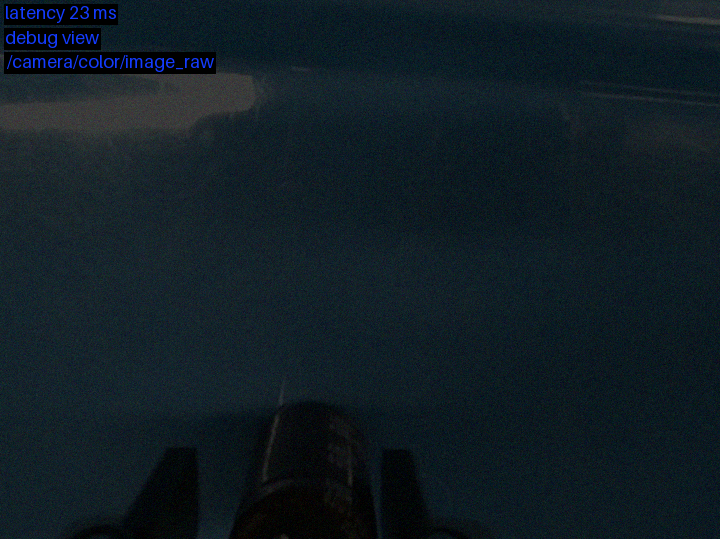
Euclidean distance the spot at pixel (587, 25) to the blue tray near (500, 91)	3.1 centimetres
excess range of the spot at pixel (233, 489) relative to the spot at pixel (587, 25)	4.6 centimetres
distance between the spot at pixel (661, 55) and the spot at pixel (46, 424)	17.1 centimetres
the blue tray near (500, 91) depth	16.2 centimetres
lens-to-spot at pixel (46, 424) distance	17.4 centimetres
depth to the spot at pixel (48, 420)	17.4 centimetres
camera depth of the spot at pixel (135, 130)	16.0 centimetres
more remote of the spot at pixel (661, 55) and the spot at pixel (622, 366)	The spot at pixel (622, 366)
